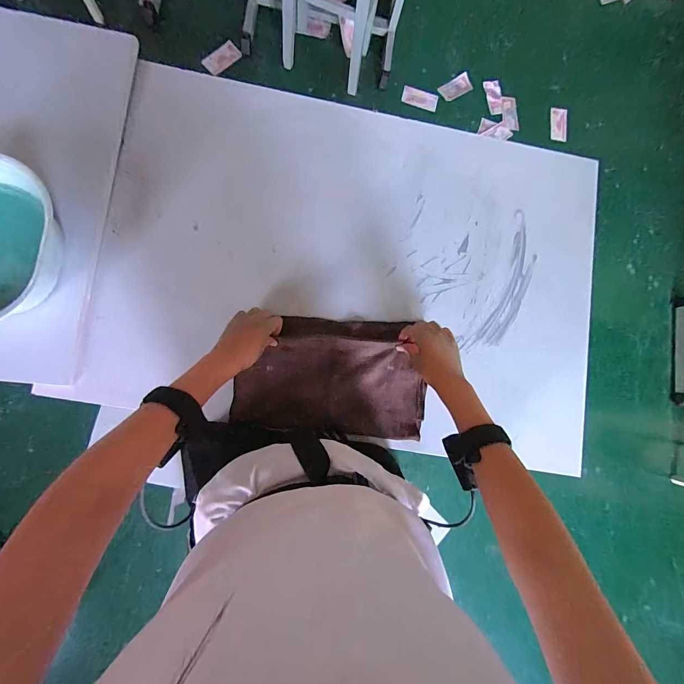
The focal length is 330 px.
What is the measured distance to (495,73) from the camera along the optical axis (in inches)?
54.75

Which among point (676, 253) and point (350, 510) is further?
point (676, 253)

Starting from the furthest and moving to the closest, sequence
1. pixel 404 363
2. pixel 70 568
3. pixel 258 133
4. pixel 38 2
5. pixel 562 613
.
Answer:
pixel 38 2 > pixel 258 133 > pixel 404 363 > pixel 562 613 > pixel 70 568

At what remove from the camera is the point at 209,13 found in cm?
128.3

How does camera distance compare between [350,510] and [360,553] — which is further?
[350,510]

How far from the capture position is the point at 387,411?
53.8cm

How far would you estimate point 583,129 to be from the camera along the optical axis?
1.435 m

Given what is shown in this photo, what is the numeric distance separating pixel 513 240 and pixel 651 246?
1257mm

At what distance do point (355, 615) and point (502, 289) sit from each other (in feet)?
1.795

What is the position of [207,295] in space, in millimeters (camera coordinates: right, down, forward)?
(-221, -78, 545)

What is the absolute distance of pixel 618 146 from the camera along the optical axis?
1.395 meters

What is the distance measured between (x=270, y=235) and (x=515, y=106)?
4.762 ft

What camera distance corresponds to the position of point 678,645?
1306 millimetres

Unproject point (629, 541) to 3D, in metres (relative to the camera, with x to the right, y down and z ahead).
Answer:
(1.176, 0.816, 1.347)

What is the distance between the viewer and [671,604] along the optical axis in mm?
1332

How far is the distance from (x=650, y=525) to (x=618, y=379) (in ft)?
1.951

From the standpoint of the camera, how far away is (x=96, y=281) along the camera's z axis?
518mm

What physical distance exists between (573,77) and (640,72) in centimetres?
35.0

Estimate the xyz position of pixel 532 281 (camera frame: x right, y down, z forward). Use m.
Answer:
(0.347, -0.110, 0.600)

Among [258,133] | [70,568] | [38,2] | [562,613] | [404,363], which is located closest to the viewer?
[70,568]

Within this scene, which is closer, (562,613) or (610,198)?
(562,613)

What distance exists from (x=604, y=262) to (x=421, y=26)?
4.061 ft

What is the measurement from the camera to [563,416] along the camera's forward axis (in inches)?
22.78
